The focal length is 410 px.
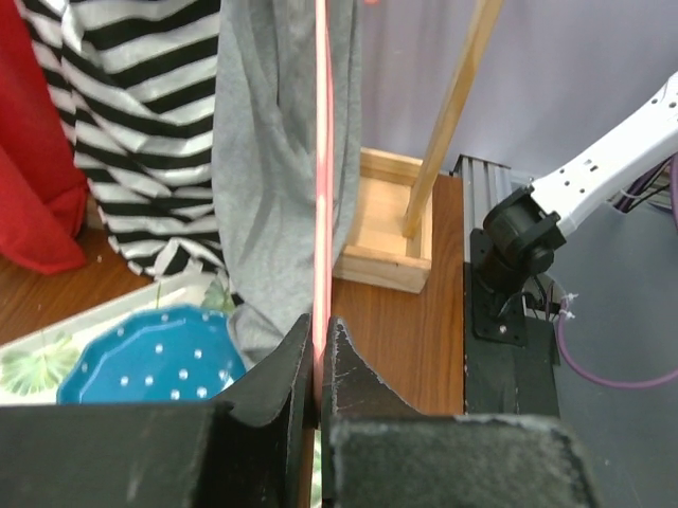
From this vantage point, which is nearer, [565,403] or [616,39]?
[565,403]

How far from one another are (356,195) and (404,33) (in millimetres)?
304

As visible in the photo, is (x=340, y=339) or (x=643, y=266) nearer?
(x=340, y=339)

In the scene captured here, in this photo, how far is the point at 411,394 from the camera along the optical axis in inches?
18.55

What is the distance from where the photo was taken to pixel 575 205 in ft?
1.468

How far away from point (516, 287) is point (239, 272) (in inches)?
14.08

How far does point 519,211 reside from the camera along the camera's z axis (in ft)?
1.585

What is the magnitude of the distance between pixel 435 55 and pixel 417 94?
0.071 meters

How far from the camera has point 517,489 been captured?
0.030 meters

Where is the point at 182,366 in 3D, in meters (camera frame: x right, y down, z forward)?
(-0.173, 0.116, 0.435)

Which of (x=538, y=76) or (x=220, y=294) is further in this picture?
(x=538, y=76)

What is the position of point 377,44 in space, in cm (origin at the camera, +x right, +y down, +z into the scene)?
(5.2, -34.5, 66.7)

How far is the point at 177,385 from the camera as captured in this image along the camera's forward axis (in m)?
0.422

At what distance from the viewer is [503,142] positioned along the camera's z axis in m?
0.755

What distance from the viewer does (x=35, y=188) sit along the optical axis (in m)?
0.447

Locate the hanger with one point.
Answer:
(320, 159)

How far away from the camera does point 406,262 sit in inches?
20.77

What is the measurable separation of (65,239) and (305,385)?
0.498 m
